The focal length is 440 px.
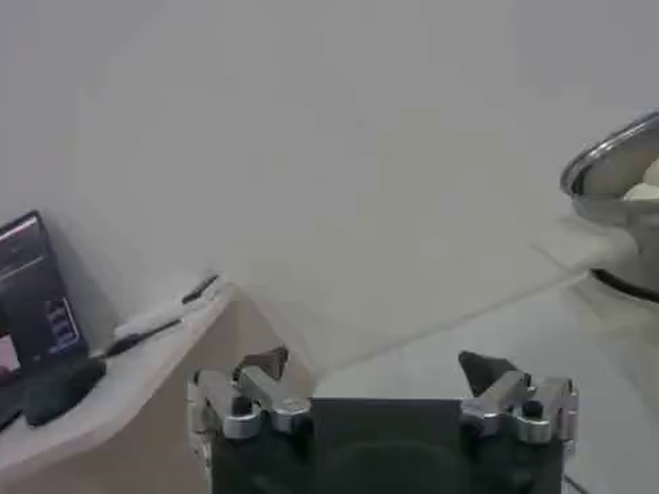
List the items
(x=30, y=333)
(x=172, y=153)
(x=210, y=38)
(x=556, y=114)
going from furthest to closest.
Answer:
1. (x=30, y=333)
2. (x=172, y=153)
3. (x=210, y=38)
4. (x=556, y=114)

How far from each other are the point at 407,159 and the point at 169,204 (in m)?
0.38

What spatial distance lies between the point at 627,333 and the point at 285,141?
504mm

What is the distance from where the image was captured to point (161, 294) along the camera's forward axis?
2.494 feet

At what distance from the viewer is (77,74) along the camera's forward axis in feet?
2.25

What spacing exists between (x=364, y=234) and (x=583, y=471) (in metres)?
0.42

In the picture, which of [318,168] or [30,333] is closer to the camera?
[318,168]

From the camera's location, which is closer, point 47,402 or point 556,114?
point 47,402

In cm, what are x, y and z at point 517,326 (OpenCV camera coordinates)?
(26.3, 11.2, 60.4)

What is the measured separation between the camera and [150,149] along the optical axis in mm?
699

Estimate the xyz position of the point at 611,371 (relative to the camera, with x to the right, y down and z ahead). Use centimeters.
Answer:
(29.6, 13.0, 44.6)

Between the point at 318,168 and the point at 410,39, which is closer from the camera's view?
the point at 410,39

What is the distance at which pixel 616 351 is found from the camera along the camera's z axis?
0.47m

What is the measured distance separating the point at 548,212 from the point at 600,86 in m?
0.18

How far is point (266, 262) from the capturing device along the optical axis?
720 mm

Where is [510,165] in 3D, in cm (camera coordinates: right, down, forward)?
(26.3, -11.7, 62.5)

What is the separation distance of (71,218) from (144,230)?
0.12 metres

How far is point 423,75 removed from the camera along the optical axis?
0.61 meters

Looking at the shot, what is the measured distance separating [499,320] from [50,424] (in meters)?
0.58

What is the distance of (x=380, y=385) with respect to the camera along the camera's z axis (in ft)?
2.11

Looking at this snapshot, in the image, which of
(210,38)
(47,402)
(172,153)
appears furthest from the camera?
(172,153)

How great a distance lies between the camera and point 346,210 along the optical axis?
678 mm

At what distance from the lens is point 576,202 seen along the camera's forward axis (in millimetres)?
325
